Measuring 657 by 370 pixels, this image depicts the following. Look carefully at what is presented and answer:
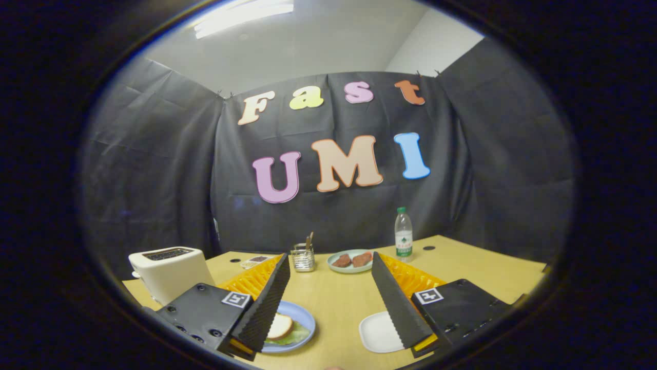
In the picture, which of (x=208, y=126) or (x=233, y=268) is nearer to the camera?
(x=233, y=268)

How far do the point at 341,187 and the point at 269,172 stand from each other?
1.443 ft

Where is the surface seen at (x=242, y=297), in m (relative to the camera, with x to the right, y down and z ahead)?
(-0.048, 0.064, 0.062)

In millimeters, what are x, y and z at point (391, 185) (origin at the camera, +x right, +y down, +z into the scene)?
(322, -37, 885)

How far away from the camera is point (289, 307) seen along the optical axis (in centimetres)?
28.7

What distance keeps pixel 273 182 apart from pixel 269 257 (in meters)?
0.484

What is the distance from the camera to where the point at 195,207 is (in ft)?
2.502

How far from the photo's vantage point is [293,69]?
1079 millimetres

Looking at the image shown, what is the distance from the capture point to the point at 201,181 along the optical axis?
0.843m

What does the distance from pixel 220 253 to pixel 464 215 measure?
160.1 cm

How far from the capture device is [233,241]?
0.894 m

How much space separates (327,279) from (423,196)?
706mm

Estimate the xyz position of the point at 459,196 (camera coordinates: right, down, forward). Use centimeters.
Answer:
(76.2, 3.4, 81.2)

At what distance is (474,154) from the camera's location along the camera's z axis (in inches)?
31.03

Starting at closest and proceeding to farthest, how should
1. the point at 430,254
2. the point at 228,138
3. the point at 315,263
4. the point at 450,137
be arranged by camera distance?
the point at 430,254 → the point at 315,263 → the point at 450,137 → the point at 228,138

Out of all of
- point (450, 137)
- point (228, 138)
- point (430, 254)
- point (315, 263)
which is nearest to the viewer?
point (430, 254)

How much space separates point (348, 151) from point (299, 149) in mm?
288

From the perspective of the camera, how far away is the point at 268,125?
1009mm

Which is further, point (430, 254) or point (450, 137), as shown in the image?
point (450, 137)

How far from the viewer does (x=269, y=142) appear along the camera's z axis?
0.987m

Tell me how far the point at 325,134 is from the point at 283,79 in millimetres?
870

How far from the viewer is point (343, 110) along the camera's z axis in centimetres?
97.0

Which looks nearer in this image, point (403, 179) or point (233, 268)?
point (233, 268)
